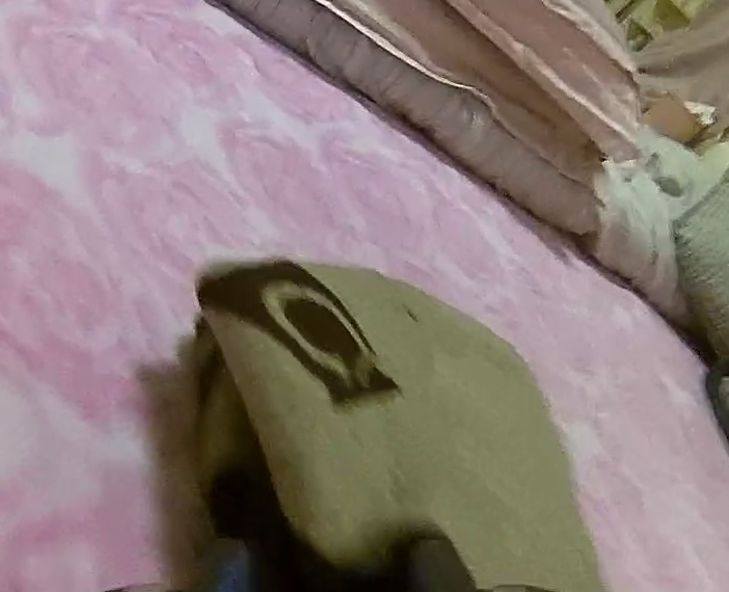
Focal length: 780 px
> Are the camera and the point at (506, 92) more than 34 cm apart?
yep
> Please tell me the depth of the point at (34, 265) as seen from the camera.
Looks like 28.7 cm.
> Estimate how far from the lens the point at (648, 469) is.
About 65.4 cm from the camera.
> Camera-to-point at (659, 332) range?
Roughly 104.1 cm.
